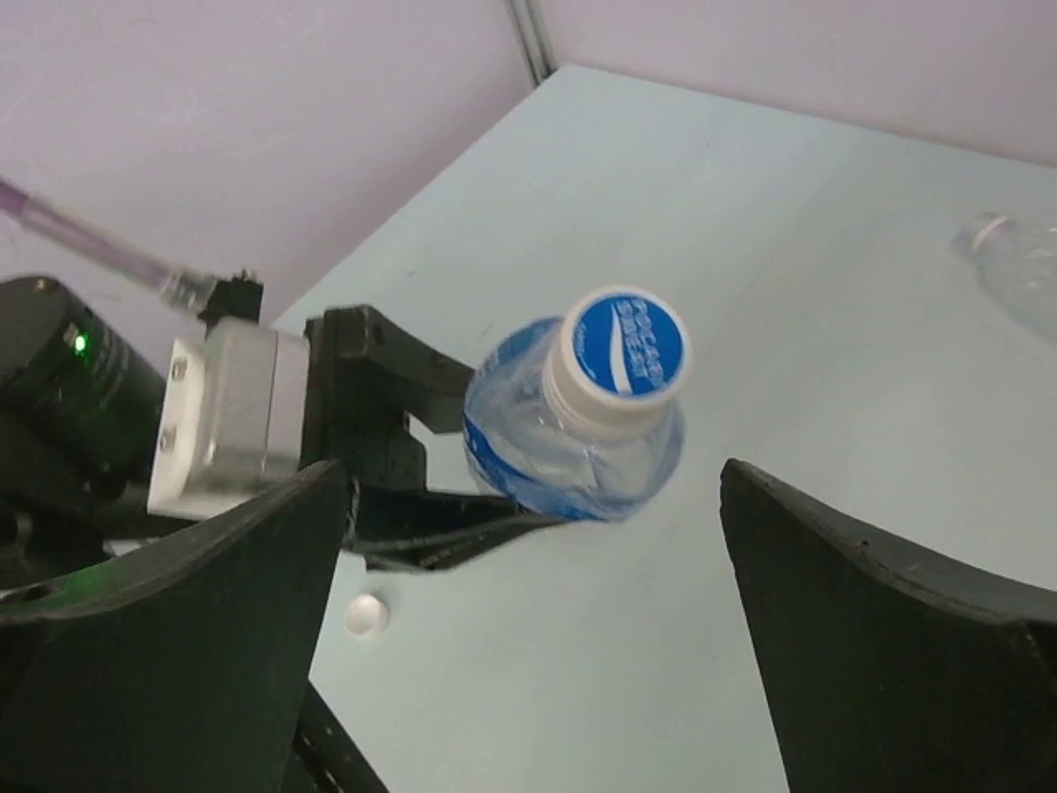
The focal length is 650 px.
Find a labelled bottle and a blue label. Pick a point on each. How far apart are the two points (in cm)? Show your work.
Labelled bottle: pixel (573, 430), depth ~ 16.2 cm
Blue label: pixel (630, 346), depth ~ 14.0 cm
Difference across the image ~ 2.2 cm
Depth difference = 16.2 - 14.0 = 2.2 cm
Distance = sqrt(difference across the image**2 + depth difference**2) = sqrt(2.2**2 + 2.2**2) = 3.1 cm
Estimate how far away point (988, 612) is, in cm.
6.5
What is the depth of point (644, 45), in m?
0.751
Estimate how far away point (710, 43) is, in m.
0.686
